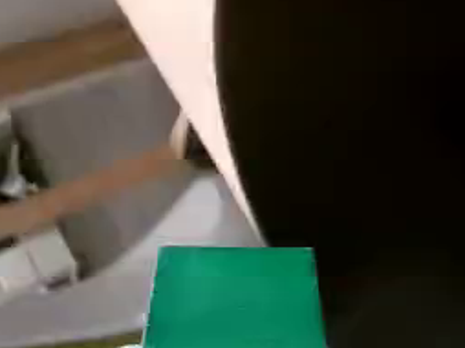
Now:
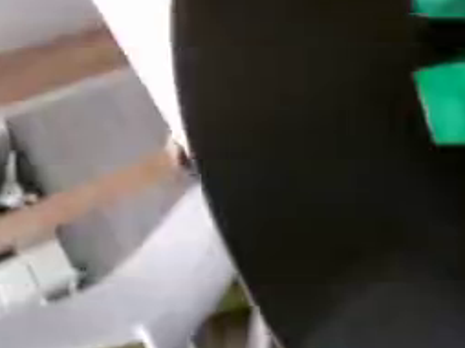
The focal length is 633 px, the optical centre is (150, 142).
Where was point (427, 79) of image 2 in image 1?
moved
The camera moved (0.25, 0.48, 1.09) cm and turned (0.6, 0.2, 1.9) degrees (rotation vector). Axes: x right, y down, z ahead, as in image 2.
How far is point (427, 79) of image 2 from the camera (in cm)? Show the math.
Same point in image 1: it moved, so can't triangulate
Depth ≈ 17.2 cm
